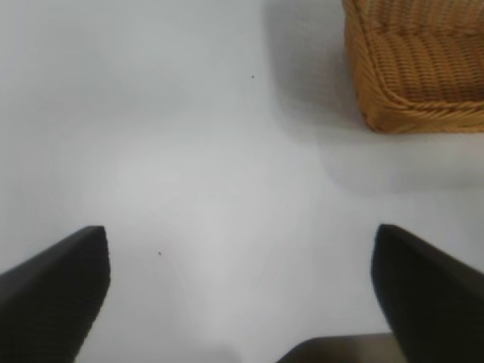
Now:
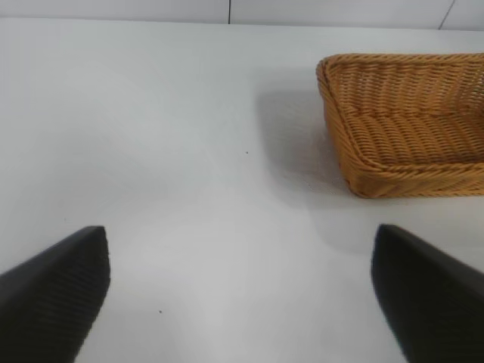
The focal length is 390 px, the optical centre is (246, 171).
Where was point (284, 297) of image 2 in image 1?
[289, 240]
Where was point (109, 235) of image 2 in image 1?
[101, 170]
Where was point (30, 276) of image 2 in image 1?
on the gripper
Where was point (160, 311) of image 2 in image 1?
[159, 253]
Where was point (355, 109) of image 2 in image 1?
[379, 24]
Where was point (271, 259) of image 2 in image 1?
[277, 199]
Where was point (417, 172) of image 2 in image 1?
[447, 111]
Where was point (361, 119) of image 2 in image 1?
[385, 37]
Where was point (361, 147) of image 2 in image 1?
[382, 73]
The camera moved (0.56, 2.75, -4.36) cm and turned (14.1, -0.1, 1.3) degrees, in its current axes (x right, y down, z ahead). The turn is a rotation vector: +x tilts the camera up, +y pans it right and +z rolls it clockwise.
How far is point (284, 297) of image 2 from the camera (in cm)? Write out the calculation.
Same point in image 1: (289, 240)
Lens distortion: small
With the camera's turn undone = (289, 240) rotated by (-14.1, 0.1, -1.3) degrees = (296, 345)
Shift in y = 345 − 297 = 48 px
Pixels from centre = 345 − 171 = 174 px
Depth = (focal length × move down − pixels from centre × move ahead) / shift = (390 × 2.75 − 174 × (-4.36)) / 48 = (1072.5 − (-758.64)) / 48 = 1831.14 / 48 = 38.1 cm
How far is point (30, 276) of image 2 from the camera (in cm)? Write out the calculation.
Same point in image 1: it moves with the camera, so can't triangulate
Depth by eye ≈ 8.6 cm
